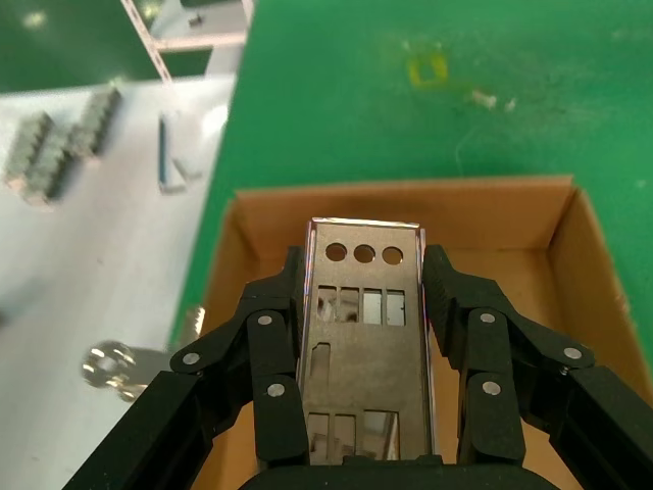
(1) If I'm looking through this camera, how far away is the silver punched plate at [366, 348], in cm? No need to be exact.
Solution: About 15 cm.
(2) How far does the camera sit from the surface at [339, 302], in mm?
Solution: 163 mm or so.
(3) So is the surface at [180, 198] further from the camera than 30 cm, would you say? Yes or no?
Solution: Yes.
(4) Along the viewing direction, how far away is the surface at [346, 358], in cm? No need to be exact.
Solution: Estimated at 15 cm.
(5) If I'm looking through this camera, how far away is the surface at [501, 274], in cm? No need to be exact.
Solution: Roughly 24 cm from the viewpoint.
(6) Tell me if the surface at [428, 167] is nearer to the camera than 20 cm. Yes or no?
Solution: No.
